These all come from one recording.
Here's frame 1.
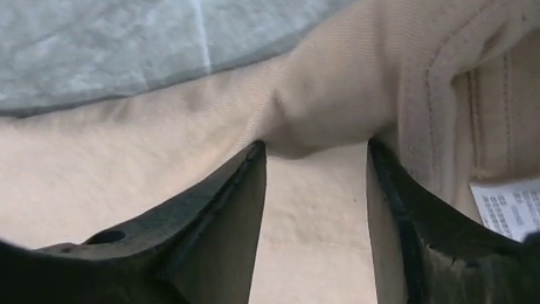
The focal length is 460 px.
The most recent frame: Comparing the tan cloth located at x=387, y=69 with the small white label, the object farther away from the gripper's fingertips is the small white label.
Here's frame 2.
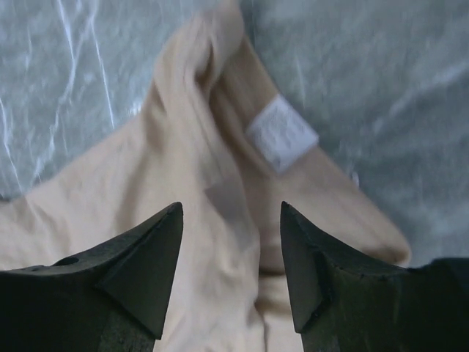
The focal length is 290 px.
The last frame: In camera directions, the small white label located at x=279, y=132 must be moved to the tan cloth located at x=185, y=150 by 5.2 cm to the left, 1.0 cm down and 0.1 cm forward.
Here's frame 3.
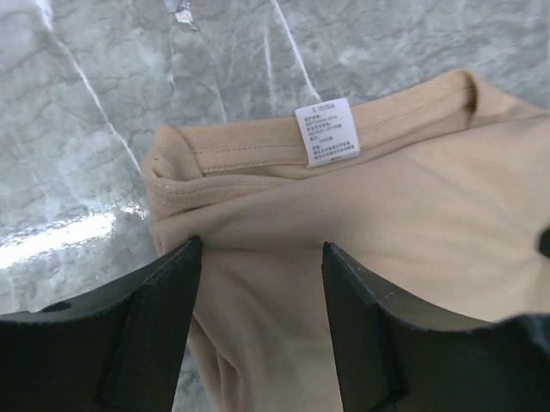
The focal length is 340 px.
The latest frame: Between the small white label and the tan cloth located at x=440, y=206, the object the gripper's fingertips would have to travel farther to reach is the tan cloth.
